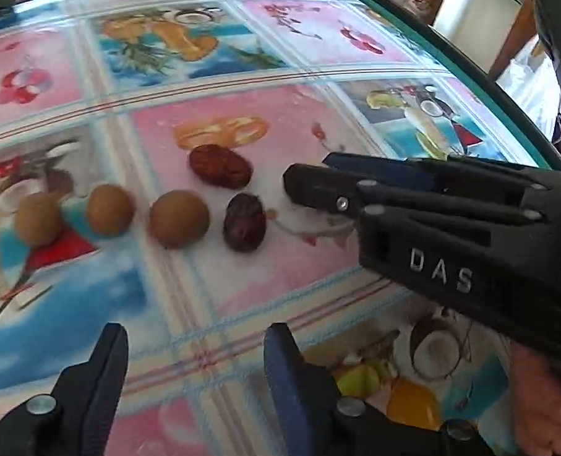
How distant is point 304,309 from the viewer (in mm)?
149

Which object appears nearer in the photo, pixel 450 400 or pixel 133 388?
pixel 133 388

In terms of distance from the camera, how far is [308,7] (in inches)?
13.12

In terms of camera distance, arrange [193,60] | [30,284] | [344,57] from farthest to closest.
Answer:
[344,57]
[193,60]
[30,284]

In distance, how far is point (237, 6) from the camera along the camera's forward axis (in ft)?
0.980

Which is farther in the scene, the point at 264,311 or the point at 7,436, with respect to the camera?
the point at 264,311

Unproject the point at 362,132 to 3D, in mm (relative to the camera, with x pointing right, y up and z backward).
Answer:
(52, 57, -225)

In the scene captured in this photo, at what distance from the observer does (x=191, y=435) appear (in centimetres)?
11.0

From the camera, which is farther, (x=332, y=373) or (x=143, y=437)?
(x=332, y=373)

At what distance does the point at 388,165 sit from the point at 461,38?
1273 millimetres

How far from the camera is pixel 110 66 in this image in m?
0.207

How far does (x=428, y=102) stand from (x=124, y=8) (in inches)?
10.20

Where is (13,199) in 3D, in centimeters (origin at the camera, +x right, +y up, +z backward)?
(-11.8, 1.4, -14.0)

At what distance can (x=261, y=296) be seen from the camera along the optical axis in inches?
5.79

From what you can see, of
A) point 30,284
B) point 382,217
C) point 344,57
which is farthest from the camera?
point 344,57

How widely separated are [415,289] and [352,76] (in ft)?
0.700

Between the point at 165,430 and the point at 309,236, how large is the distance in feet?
0.328

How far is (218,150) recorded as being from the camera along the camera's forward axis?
167 millimetres

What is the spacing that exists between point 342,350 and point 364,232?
0.063 meters

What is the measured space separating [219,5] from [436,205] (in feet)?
0.927

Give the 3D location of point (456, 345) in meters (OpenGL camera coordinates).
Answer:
(0.084, -0.052, -0.158)

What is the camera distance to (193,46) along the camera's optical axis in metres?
0.240

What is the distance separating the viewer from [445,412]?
0.452ft
